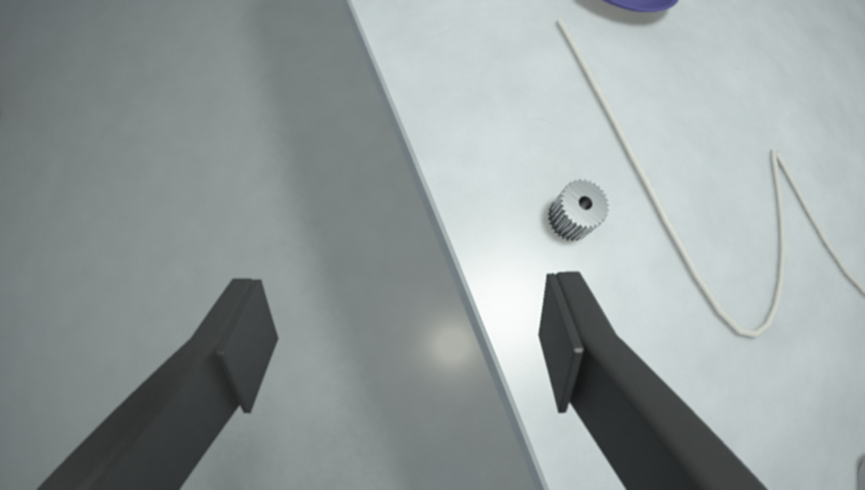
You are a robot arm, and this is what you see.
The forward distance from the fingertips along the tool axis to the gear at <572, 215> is 9cm.
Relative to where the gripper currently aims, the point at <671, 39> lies 18cm right and 6cm up.
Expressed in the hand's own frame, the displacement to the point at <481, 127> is 3cm right, 1cm up and 15cm forward.
